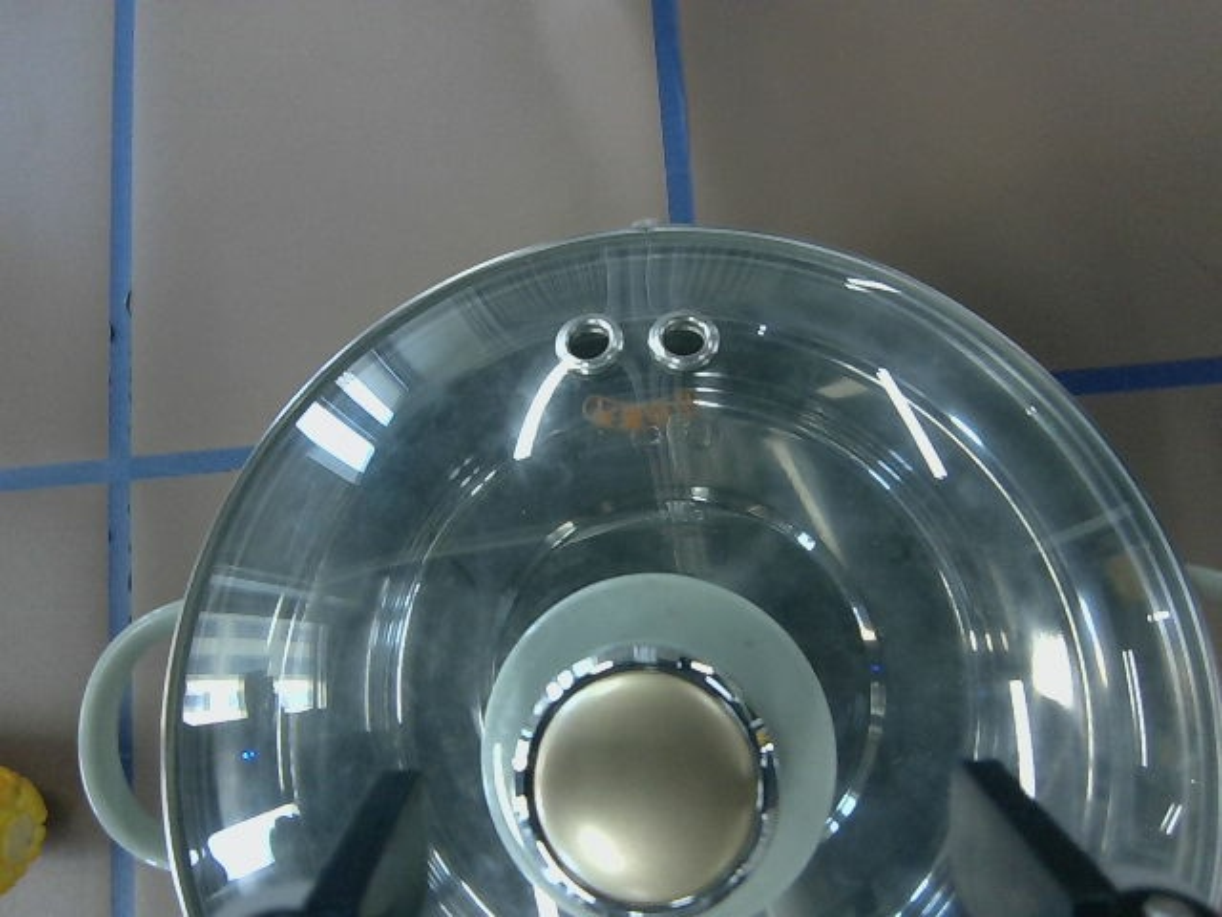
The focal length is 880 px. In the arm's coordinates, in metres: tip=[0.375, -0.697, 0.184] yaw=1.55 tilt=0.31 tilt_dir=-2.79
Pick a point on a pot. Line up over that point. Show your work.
Pot: pixel (634, 583)
Going straight down, the gripper lands at: (682, 784)
Offset right in the image ≈ -0.008 m
Offset up in the image ≈ 0.036 m
Image right, in the arm's axes = (cos(yaw), sin(yaw)) = (cos(1.55), sin(1.55)) = (0.021, 1.000)
Image up, in the arm's axes = (-sin(yaw), cos(yaw)) = (-1.000, 0.021)
Move = offset right · image right + offset up · image up = -0.008 · (0.021, 1.000) + 0.036 · (-1.000, 0.021) = (-0.036, -0.007) m
New position = tip + move = (0.375, -0.697) + (-0.036, -0.007) = (0.339, -0.704) m
Length of the move = √((-0.036)² + (-0.007)²) = 0.037 m
Lined up already (within 0.02 m)? 0.037 ≥ 0.02, so no
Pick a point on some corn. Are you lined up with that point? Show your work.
Corn: pixel (23, 810)
Going straight down, the gripper lands at: (682, 784)
Offset right in the image ≈ -0.263 m
Offset up in the image ≈ -0.036 m
Image right, in the arm's axes = (cos(yaw), sin(yaw)) = (cos(1.55), sin(1.55)) = (0.021, 1.000)
Image up, in the arm's axes = (-sin(yaw), cos(yaw)) = (-1.000, 0.021)
Move = offset right · image right + offset up · image up = -0.263 · (0.021, 1.000) + (-0.036) · (-1.000, 0.021) = (0.030, -0.264) m
New position = tip + move = (0.375, -0.697) + (0.030, -0.264) = (0.405, -0.961) m
Length of the move = √(0.030² + (-0.264)²) = 0.266 m
Lined up (within 0.02 m)? 0.266 ≥ 0.02, so no
